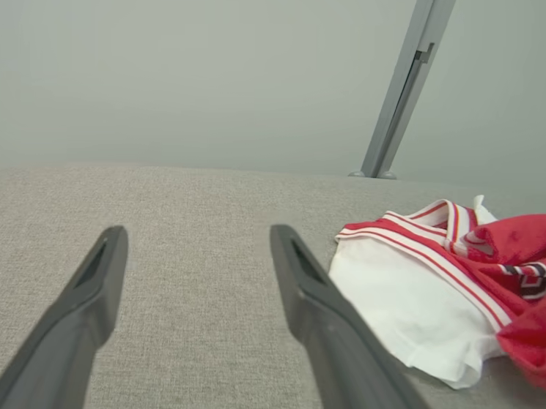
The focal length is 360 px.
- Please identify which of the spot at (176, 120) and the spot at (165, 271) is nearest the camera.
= spot at (165, 271)
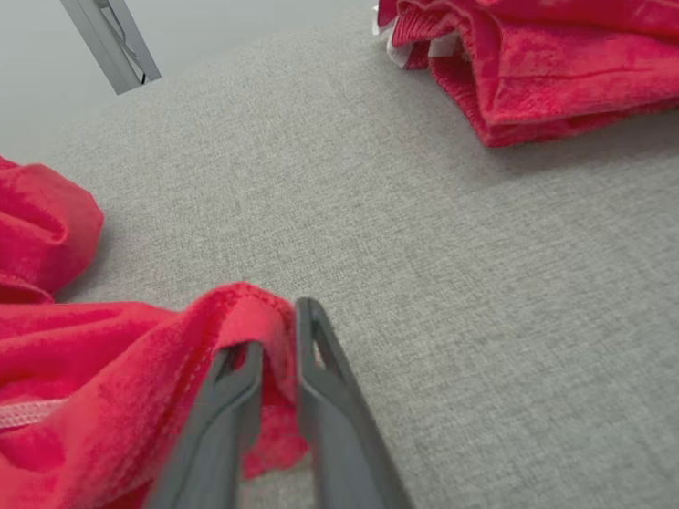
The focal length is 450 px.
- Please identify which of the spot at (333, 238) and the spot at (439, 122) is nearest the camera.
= spot at (333, 238)
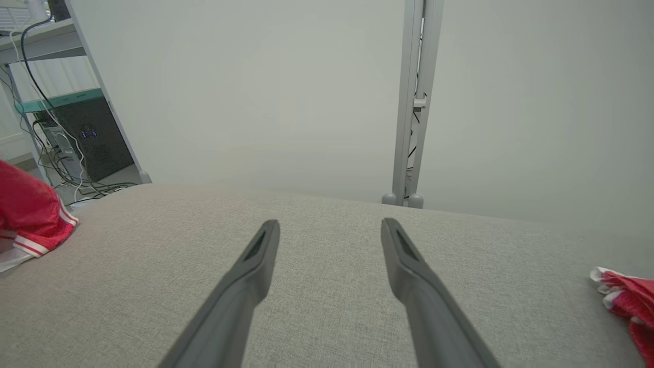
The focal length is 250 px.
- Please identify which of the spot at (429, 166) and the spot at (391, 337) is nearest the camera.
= spot at (391, 337)
